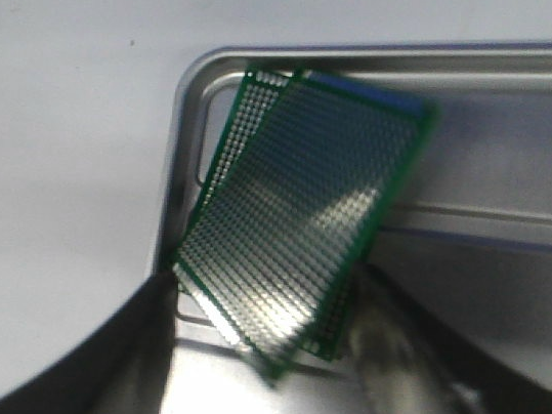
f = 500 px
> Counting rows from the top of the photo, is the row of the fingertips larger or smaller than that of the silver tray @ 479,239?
larger
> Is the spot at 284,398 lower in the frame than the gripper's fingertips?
yes
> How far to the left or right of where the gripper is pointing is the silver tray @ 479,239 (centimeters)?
6.1 centimeters right
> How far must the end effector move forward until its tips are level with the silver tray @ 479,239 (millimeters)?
around 31 millimeters
